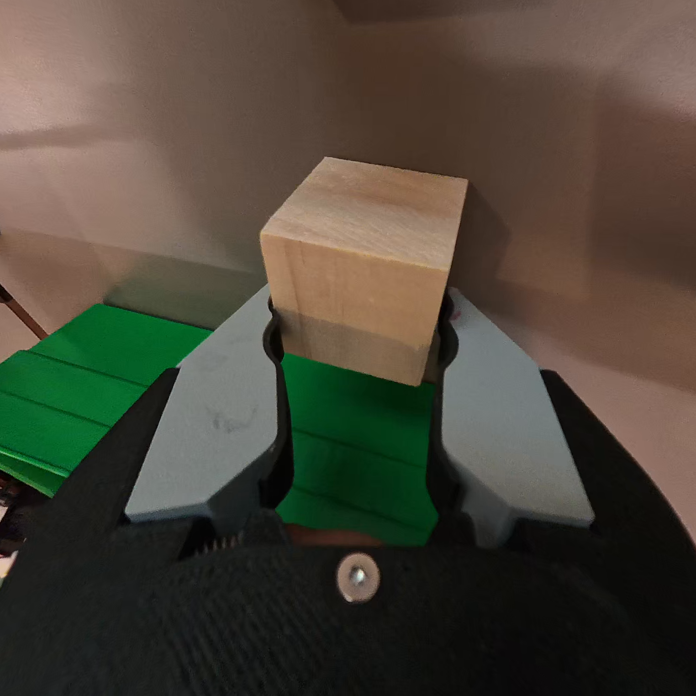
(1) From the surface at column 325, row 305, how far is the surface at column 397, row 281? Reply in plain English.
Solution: roughly 25 mm
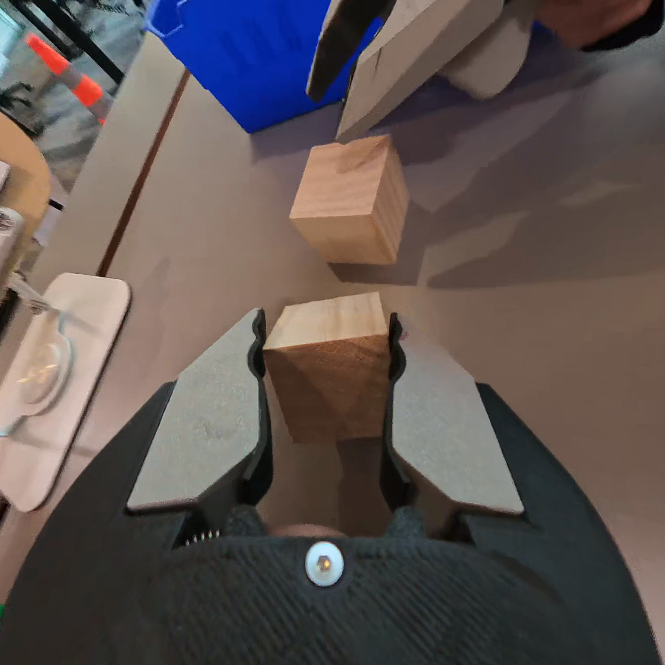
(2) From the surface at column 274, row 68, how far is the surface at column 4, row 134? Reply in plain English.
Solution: roughly 194 mm
